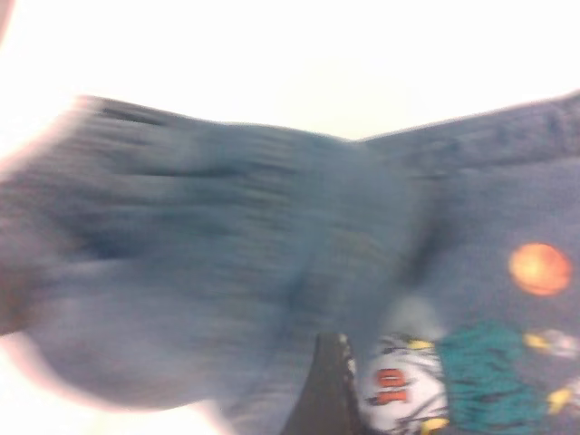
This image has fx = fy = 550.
Judging from the image, how far is the surface at column 222, row 53 from the surface at column 463, row 43 in inches? That's roughly 9.2 in.
How far back from the lens is the surface at column 463, row 43 in inches? It's about 14.6 in away.
What's the depth of the surface at column 67, row 77 in this frame in inches? Roughly 27.2 in from the viewpoint.
Of the surface at column 222, row 53 and the surface at column 119, row 96, which is a longer way from the camera? The surface at column 119, row 96 is the farther one.
the surface at column 352, row 76 vs the surface at column 243, row 53, which is further away It would be the surface at column 243, row 53.
Find the distance between the surface at column 91, row 20 and the camera. (Unit: inches) About 26.6 in.
